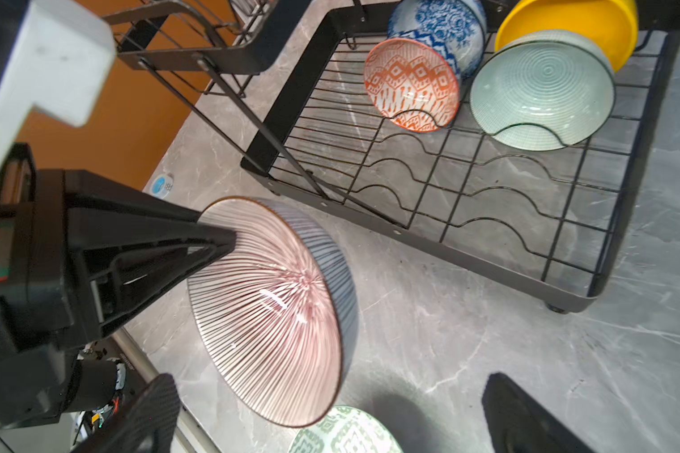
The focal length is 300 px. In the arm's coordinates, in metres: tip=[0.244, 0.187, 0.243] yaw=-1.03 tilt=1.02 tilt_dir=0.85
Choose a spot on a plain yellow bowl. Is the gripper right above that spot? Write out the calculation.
Plain yellow bowl: pixel (583, 2)
Going straight down, the gripper lands at: (442, 383)
Error right in the picture ≈ 0.177 m
Error up in the picture ≈ 0.270 m
Picture right, in the arm's axes = (cos(yaw), sin(yaw)) = (cos(-1.03), sin(-1.03)) = (0.515, -0.857)
Picture up, in the arm's axes = (-sin(yaw), cos(yaw)) = (0.857, 0.515)
Move = error right × picture right + error up × picture up = 0.177 × (0.515, -0.857) + 0.270 × (0.857, 0.515) = (0.323, -0.013) m
New position = tip + move = (0.244, 0.187) + (0.323, -0.013) = (0.567, 0.174) m
Distance to move = √(0.323² + (-0.013)²) = 0.323 m
Lined up (within 0.02 m)? 0.323 ≥ 0.02, so no
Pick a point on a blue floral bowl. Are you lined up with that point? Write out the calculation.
Blue floral bowl: pixel (427, 14)
Going straight down, the gripper lands at: (442, 383)
Error right in the picture ≈ 0.058 m (measured in the arm's xy plane; from this camera angle, the point appears left of the landing spot)
Error up in the picture ≈ 0.384 m
Picture right, in the arm's axes = (cos(yaw), sin(yaw)) = (cos(-1.03), sin(-1.03)) = (0.515, -0.857)
Picture up, in the arm's axes = (-sin(yaw), cos(yaw)) = (0.857, 0.515)
Move = error right × picture right + error up × picture up = 0.058 × (0.515, -0.857) + 0.384 × (0.857, 0.515) = (0.359, 0.148) m
New position = tip + move = (0.244, 0.187) + (0.359, 0.148) = (0.603, 0.335) m
Distance to move = √(0.359² + 0.148²) = 0.388 m
Lined up (within 0.02 m)? 0.388 ≥ 0.02, so no
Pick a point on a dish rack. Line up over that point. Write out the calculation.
Dish rack: pixel (523, 217)
Going straight down, the gripper lands at: (442, 383)
Error right in the picture ≈ 0.103 m
Error up in the picture ≈ 0.138 m
Picture right, in the arm's axes = (cos(yaw), sin(yaw)) = (cos(-1.03), sin(-1.03)) = (0.515, -0.857)
Picture up, in the arm's axes = (-sin(yaw), cos(yaw)) = (0.857, 0.515)
Move = error right × picture right + error up × picture up = 0.103 × (0.515, -0.857) + 0.138 × (0.857, 0.515) = (0.171, -0.017) m
New position = tip + move = (0.244, 0.187) + (0.171, -0.017) = (0.415, 0.170) m
Distance to move = √(0.171² + (-0.017)²) = 0.172 m
Already lined up (within 0.02 m)? 0.172 ≥ 0.02, so no
